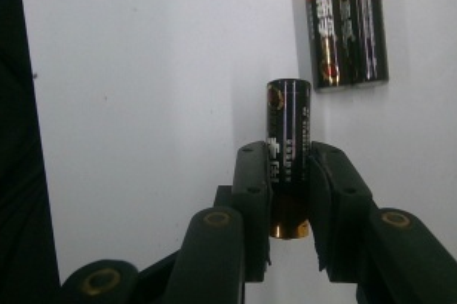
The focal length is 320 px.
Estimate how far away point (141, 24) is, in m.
0.13
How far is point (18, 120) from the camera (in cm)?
22.7
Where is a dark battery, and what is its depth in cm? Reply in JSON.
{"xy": [328, 61], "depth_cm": 11.7}
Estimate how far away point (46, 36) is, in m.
0.13
